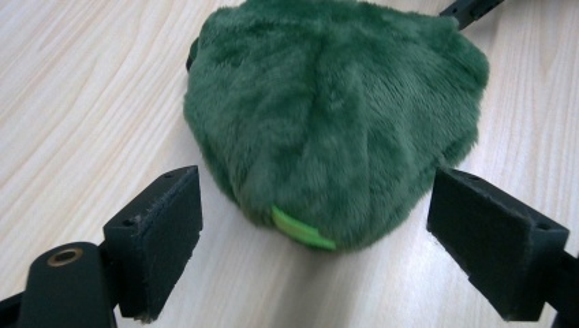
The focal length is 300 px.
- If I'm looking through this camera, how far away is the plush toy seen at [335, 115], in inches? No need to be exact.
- 5 inches
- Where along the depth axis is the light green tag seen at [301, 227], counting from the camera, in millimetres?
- 125 millimetres
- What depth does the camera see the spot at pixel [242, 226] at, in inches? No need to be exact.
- 7 inches
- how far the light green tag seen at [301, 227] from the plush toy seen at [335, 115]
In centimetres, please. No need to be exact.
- 5 centimetres
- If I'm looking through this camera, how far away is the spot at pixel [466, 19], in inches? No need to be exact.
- 8 inches
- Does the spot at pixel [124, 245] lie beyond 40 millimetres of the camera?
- Yes
